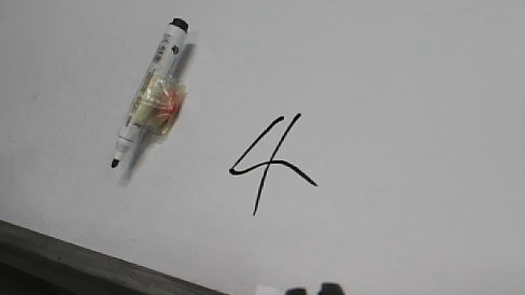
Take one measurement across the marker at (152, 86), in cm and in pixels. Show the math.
Real size ~ 13.3 cm
Edge pixels: (117, 164), (182, 20)
Apparent size = sqrt((182 - 117)**2 + (164 - 20)**2) = 158 px
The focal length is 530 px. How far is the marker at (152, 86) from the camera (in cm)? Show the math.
Depth = focal length * real size / apparent size = 530 * 13.3 / 158 = 44.6 cm
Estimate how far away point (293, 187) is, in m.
0.356
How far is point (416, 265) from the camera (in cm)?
29.8
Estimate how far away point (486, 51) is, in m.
0.313
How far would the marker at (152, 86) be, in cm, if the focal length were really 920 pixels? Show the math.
Depth = focal length * real size / apparent size = 920 * 13.3 / 158 = 77.4 cm
